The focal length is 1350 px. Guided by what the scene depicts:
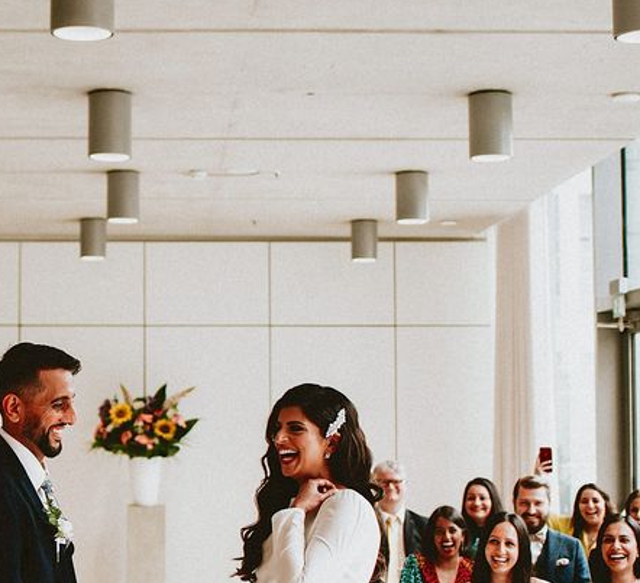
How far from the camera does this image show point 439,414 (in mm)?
13169

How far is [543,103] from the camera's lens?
7.46m

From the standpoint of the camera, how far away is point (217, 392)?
1317cm

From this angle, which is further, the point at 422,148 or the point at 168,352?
the point at 168,352

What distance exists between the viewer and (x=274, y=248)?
43.7 ft

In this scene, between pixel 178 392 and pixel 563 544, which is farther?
pixel 178 392

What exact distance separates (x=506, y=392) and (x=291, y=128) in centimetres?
512

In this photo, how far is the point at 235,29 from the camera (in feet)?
19.8

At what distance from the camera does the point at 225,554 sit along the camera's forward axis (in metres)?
13.0

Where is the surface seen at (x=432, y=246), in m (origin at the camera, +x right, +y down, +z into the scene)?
(1.12, -0.45, 13.38)

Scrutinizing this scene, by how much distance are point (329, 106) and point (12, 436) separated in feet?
14.8

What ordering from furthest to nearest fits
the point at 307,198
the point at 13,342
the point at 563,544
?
the point at 13,342
the point at 307,198
the point at 563,544

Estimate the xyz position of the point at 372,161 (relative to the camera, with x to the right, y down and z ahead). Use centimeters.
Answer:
(36, -88, 916)

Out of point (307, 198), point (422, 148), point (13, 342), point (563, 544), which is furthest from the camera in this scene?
point (13, 342)

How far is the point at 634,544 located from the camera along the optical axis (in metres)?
5.83

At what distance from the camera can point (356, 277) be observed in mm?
13335

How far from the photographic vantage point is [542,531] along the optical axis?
24.1 feet

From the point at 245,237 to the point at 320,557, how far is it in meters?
9.71

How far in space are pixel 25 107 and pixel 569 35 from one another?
10.3ft

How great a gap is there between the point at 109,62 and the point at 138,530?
6737 mm

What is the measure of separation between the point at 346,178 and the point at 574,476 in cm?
368

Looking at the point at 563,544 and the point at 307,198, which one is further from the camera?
the point at 307,198

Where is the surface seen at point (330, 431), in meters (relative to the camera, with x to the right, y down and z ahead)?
(0.03, 0.40, 3.87)
